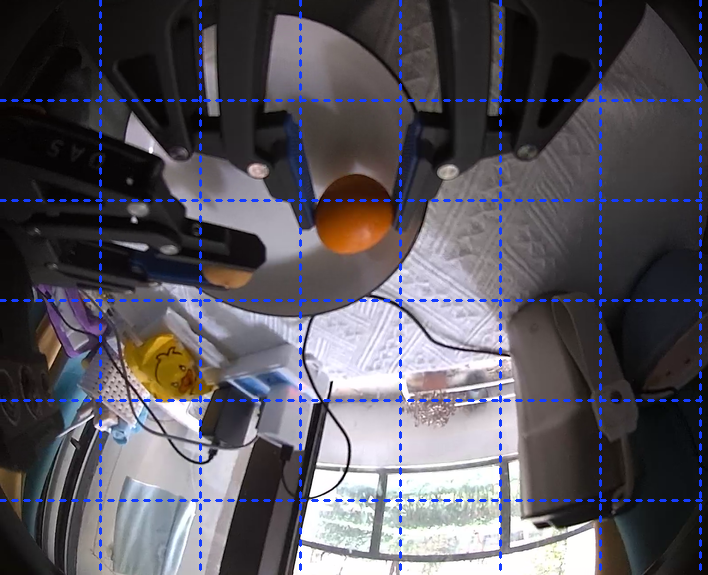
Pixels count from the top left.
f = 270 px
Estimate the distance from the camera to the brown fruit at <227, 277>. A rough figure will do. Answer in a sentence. Seen from the camera, the brown fruit at <227, 277> lies at a depth of 5 in.
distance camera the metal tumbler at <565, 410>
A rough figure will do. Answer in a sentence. Measured from the camera, the metal tumbler at <565, 410> is 4 in away.
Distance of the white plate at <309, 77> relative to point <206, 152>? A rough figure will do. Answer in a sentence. The real-world distance between point <206, 152> and the white plate at <309, 77> is approximately 3 in.
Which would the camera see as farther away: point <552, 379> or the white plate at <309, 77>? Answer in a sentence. Of point <552, 379> and the white plate at <309, 77>, the one farther from the camera is point <552, 379>.
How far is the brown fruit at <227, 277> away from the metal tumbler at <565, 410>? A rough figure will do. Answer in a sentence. The direct distance between the brown fruit at <227, 277> and the metal tumbler at <565, 410> works out to 8 in.
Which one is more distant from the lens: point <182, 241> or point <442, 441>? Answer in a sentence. When point <182, 241> and point <442, 441> are compared by camera distance, the farther is point <442, 441>.
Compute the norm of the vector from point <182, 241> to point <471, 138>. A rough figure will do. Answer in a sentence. The direct distance between point <182, 241> and point <471, 138> works out to 4 in.
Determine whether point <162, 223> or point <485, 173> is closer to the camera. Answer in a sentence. For point <162, 223> versus point <485, 173>, closer to the camera is point <162, 223>.
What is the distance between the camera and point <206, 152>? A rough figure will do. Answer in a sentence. The depth of point <206, 152> is 3 in.
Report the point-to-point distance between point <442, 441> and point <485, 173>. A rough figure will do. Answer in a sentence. The estimated distance from point <485, 173> to point <442, 441> is 62 in.
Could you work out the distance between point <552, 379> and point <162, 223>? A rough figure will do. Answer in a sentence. Measured in 3D, the distance from point <552, 379> to point <162, 223> is 8 in.
